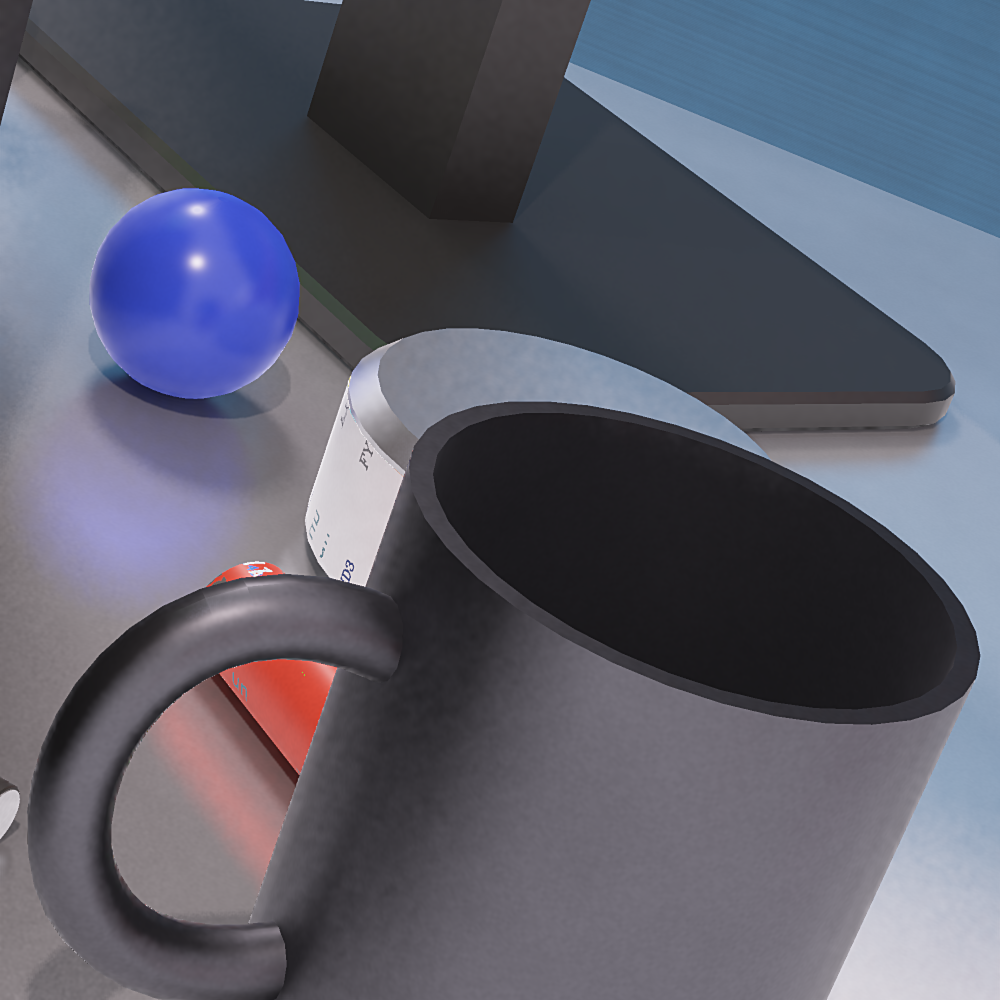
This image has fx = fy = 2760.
Q1. I want to know how far the mug near (544, 741) is from the camera. No need to be exact. Use a full sentence.
A1. Seen from the camera, the mug near (544, 741) lies at a depth of 31 cm.

Q2. Using depth, how far is the spot at pixel (399, 524) from the spot at pixel (190, 9)? No need to be exact. Use a full sentence.
A2. Measured point to point, the spot at pixel (399, 524) and the spot at pixel (190, 9) are 41 cm apart.

Q3. Does the spot at pixel (922, 812) sit beyond the 20 cm mark from the camera?
A3. Yep.

